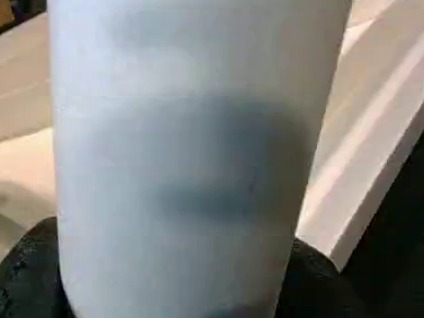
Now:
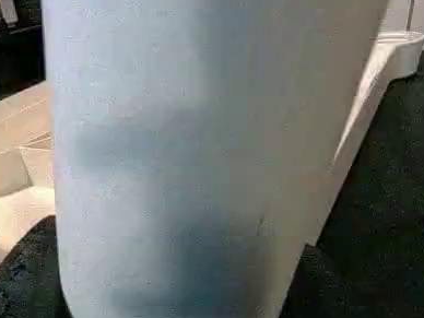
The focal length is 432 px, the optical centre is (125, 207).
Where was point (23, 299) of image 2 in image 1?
on the gripper
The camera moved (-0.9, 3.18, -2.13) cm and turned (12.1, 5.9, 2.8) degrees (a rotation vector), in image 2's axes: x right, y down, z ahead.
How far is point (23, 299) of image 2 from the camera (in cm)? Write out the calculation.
In image 1: it moves with the camera, so can't triangulate
Estimated depth: about 6.5 cm
